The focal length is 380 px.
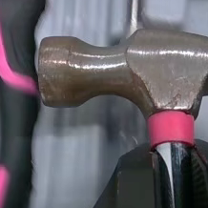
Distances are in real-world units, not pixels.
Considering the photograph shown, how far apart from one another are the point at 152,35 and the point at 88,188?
0.059 meters

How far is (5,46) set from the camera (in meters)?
0.135

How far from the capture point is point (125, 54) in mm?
99

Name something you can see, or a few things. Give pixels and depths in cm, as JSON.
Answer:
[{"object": "hammer", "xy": [175, 78], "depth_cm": 9.6}, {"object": "pliers", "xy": [7, 35], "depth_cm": 13.5}]

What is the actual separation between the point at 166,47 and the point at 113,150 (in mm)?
49

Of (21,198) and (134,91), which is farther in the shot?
(21,198)

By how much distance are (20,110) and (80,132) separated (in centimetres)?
2.2

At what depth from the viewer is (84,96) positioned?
104 mm

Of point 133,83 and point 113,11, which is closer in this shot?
point 133,83

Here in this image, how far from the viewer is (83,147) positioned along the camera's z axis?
0.133m

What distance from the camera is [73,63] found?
100 mm

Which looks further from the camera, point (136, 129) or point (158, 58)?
point (136, 129)

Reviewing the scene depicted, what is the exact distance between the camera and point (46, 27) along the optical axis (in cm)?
13.8

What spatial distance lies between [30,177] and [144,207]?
0.072 meters

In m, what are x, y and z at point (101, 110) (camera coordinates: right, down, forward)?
(-0.001, 0.002, 0.134)

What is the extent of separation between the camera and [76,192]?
0.129 meters

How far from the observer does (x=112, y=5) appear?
14.2 centimetres

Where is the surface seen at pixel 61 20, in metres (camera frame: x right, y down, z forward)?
(-0.015, -0.030, 0.139)
